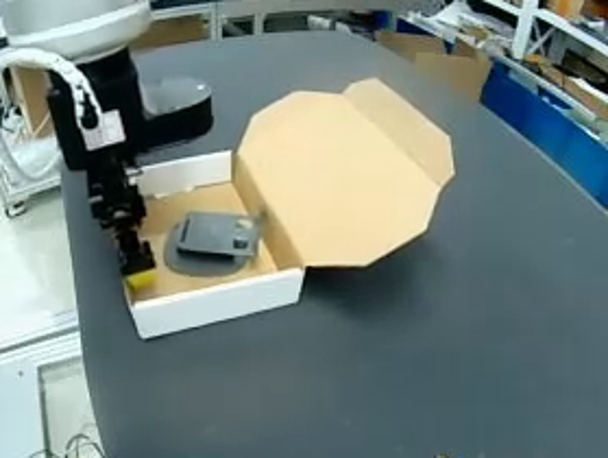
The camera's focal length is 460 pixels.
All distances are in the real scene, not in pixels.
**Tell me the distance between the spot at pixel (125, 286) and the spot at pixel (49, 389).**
93.2 centimeters

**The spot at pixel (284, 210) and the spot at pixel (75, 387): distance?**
97.9 centimeters

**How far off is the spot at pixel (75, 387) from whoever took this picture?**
107.5 centimeters

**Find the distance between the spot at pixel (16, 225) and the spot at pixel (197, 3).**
108.3 centimeters

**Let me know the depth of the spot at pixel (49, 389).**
105.3 centimeters

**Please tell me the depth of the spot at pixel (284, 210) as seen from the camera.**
43.1 centimeters

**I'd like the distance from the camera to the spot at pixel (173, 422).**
30.4 centimeters

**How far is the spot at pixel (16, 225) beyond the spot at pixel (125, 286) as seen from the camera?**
116.4 centimeters

